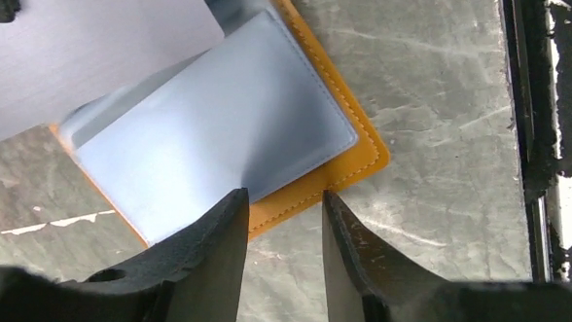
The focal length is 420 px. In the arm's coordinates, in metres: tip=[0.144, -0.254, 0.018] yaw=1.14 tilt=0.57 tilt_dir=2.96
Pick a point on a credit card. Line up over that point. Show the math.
Credit card: at (86, 41)
Where the gripper would land: (289, 190)
Error right in the image ≈ -0.048 m
Error up in the image ≈ 0.056 m
Image right, in the arm's axes = (cos(yaw), sin(yaw)) = (cos(1.14), sin(1.14)) = (0.418, 0.909)
Image up, in the arm's axes = (-sin(yaw), cos(yaw)) = (-0.909, 0.418)
Move = error right * image right + error up * image up = -0.048 * (0.418, 0.909) + 0.056 * (-0.909, 0.418) = (-0.071, -0.020) m
Target = tip + move = (0.144, -0.254) + (-0.071, -0.020) = (0.073, -0.274) m
Length of the move = sqrt((-0.071)^2 + (-0.020)^2) = 0.074 m
Lined up before moving (within 0.02 m)? 0.074 >= 0.02, so no
